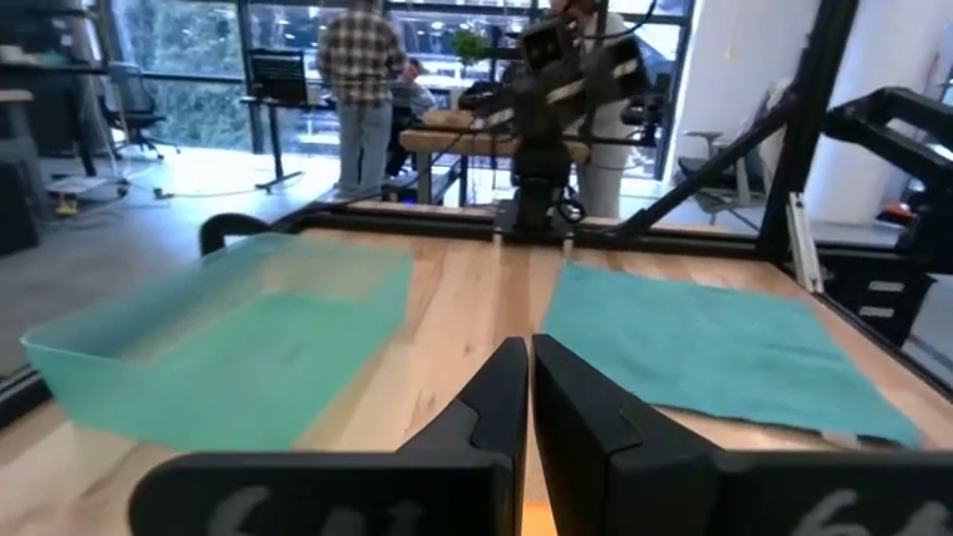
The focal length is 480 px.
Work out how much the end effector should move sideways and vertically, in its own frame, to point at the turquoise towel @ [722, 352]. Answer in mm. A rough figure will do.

231 to the right, then 183 down

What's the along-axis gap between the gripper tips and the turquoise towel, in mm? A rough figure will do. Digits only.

329

